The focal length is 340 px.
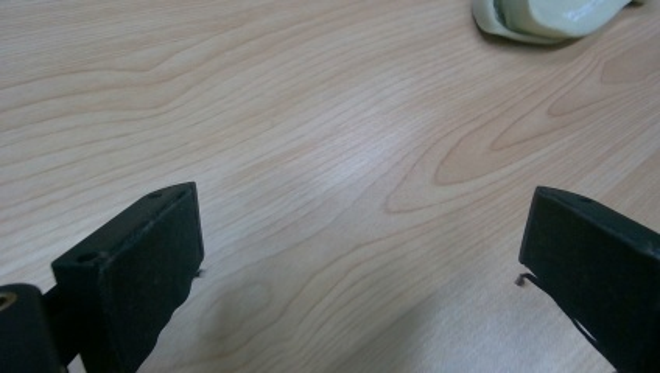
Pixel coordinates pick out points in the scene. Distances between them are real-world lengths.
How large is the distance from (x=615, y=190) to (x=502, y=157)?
0.056 meters

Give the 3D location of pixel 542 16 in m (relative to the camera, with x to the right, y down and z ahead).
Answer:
(0.126, -0.101, 0.199)

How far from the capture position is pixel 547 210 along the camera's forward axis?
0.083 m

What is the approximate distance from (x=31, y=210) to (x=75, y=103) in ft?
0.169

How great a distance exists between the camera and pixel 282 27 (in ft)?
0.621

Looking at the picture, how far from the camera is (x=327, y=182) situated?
0.139 m

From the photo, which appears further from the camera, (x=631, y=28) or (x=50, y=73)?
(x=631, y=28)

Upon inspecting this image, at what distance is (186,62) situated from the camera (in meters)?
0.164

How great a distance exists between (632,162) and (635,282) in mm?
148

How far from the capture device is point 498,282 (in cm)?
12.6

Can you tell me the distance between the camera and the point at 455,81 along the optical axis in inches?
7.27

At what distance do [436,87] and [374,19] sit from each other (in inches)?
2.50

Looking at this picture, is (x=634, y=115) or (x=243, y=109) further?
(x=634, y=115)

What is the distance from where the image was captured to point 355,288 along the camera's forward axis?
0.117 m

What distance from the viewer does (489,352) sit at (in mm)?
112

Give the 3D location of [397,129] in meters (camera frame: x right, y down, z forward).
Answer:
(0.032, -0.027, 0.160)

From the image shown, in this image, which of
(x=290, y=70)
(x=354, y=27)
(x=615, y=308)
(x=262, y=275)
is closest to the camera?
(x=615, y=308)

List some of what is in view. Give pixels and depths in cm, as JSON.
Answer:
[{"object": "sock", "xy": [545, 16], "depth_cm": 20.1}]
